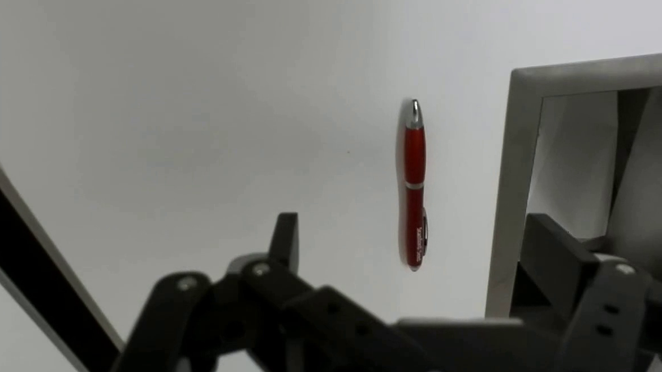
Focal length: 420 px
Which object, the surface at (437, 338) or the surface at (391, 165), has more distance to the camera? Answer: The surface at (391, 165)
Report the depth value at the red pen at (416, 158). (in cm) Answer: 25.0 centimetres
distance camera the surface at (271, 171)
(in cm) Answer: 27.1 centimetres
What is the distance between the camera and the surface at (147, 130) in cm? Answer: 26.0 centimetres
How much more depth does the surface at (136, 93) have than the surface at (286, 259) in cm? Answer: 11.9 centimetres
The surface at (92, 63) is how far from the camera in cm? Answer: 23.6 centimetres
What is the true 3D distance from the surface at (147, 130) to the red pen at (416, 158) in cm? Answer: 16.7 centimetres
